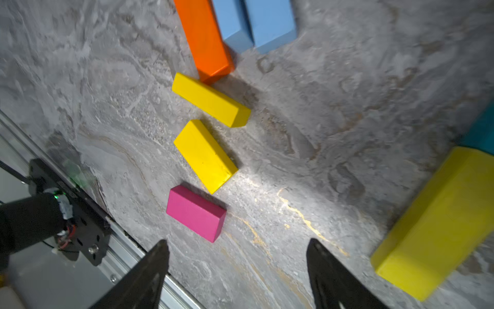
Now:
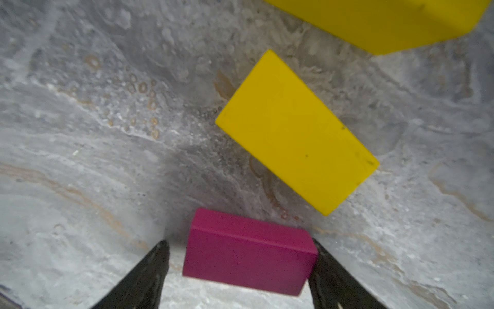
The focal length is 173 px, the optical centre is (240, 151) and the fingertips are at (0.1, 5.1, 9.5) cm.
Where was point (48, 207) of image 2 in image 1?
[124, 164]
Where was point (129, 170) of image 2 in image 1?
[151, 155]
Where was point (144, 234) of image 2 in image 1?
[152, 186]
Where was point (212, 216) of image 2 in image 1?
[176, 185]
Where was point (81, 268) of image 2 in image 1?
[128, 195]
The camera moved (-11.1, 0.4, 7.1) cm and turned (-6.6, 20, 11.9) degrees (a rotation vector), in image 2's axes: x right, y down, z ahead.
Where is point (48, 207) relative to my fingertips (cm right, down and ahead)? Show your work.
In image 1: (124, 164)
Lens distortion: small
With the camera's turn undone = (124, 164) rotated by (6.6, -20, -11.9) degrees = (13, 186)
Shift in x = 13 − 48 = -35 px
Pixels from centre = 13 − 240 = -227 px
Depth = (focal length × move right − pixels from centre × move ahead) / shift = (173 × (-11.1) − (-227) × 7.1) / (-35) = (-1920.3 − (-1611.7)) / (-35) = -308.6 / (-35) = 8.8 cm
Right of the camera ≈ -9.7 cm
Down from the camera ≈ 2.7 cm
Offset = (right, down, depth) − fingertips = (-9.7, 2.7, 8.8) − (0.1, 5.1, 9.5) = (-9.8, -2.4, -0.7) cm
If I closed now, would that point be between the fingertips? no
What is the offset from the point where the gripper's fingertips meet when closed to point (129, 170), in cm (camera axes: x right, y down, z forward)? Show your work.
In image 1: (151, 155)
Lens distortion: small
With the camera's turn undone = (151, 155) rotated by (6.6, -20, -11.9) degrees = (56, 165)
Shift in x = 56 − 129 = -73 px
Pixels from centre = 56 − 240 = -184 px
Depth = (focal length × move right − pixels from centre × move ahead) / shift = (173 × (-11.1) − (-184) × 7.1) / (-73) = (-1920.3 − (-1306.4)) / (-73) = -613.9 / (-73) = 8.4 cm
Right of the camera = (x − centre x) × depth / focal length = (129 − 240) × 8.4 / 173 = -5.4 cm
Down from the camera = (y − centre y) × depth / focal length = (170 − 151) × 8.4 / 173 = 0.9 cm
Offset = (right, down, depth) − fingertips = (-5.4, 0.9, 8.4) − (0.1, 5.1, 9.5) = (-5.5, -4.2, -1.1) cm
If I closed now, would that point be between the fingertips? no
